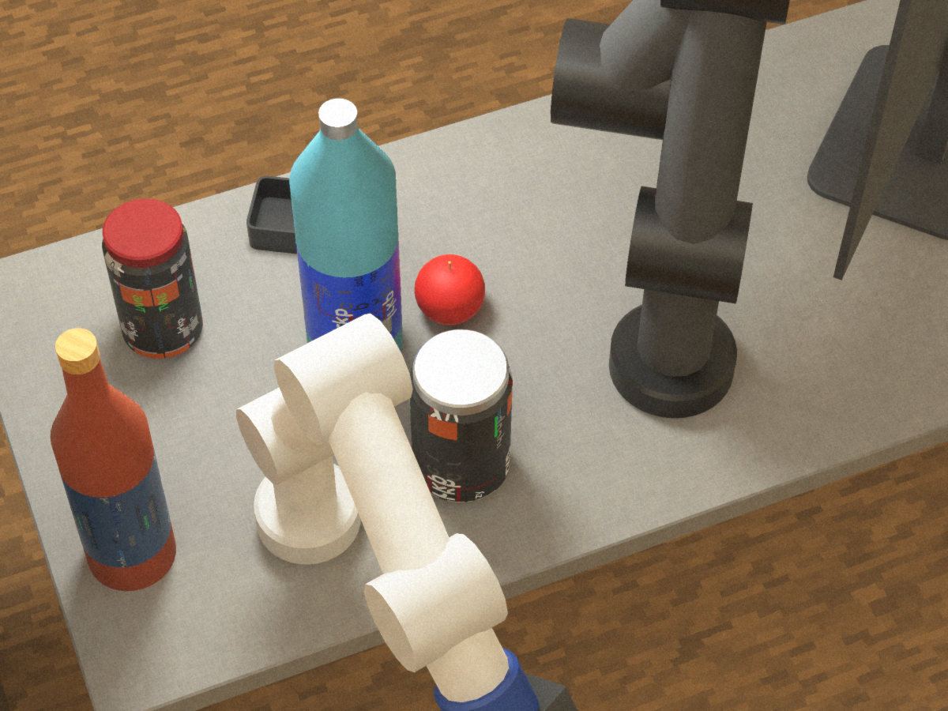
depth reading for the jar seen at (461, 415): 5.3 feet.
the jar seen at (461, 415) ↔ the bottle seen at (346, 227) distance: 0.6 feet.
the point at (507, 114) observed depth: 6.6 feet.
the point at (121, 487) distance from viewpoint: 5.1 feet.
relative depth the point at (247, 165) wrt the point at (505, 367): 3.7 feet.
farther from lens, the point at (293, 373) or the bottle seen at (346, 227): The bottle seen at (346, 227).
